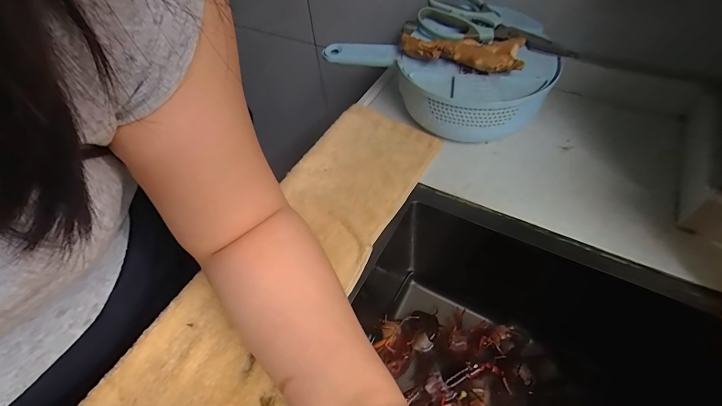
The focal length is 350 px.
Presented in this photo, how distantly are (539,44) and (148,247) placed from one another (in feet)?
1.684

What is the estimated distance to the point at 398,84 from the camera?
1.535 feet

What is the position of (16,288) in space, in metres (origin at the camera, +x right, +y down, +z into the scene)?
(-0.160, 0.040, 0.161)

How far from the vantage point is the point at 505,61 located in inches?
15.66

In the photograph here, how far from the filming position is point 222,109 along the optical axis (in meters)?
0.230

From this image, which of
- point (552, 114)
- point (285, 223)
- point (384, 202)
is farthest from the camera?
point (552, 114)

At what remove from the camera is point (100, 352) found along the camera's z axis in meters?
0.327

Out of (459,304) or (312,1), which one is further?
(312,1)

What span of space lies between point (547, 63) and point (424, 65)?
147 millimetres

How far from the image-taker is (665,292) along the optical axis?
0.332 meters

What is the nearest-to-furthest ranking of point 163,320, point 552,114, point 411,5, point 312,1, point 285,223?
point 285,223, point 163,320, point 552,114, point 411,5, point 312,1

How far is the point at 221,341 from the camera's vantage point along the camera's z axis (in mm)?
313

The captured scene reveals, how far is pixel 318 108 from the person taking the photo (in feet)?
2.510

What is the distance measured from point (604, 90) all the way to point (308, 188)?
42.2 cm

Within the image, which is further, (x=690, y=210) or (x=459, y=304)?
(x=459, y=304)

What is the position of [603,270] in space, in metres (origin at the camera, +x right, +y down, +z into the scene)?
(0.242, 0.067, 0.347)

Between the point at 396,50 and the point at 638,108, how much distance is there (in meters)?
0.335

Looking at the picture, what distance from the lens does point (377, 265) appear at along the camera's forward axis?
1.751 ft

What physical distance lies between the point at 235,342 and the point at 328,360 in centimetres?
11.7

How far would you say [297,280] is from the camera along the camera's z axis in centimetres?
26.3

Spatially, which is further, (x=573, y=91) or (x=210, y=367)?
(x=573, y=91)

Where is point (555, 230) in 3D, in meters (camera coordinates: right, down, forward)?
(0.208, 0.030, 0.370)

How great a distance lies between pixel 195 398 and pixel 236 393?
0.112 ft
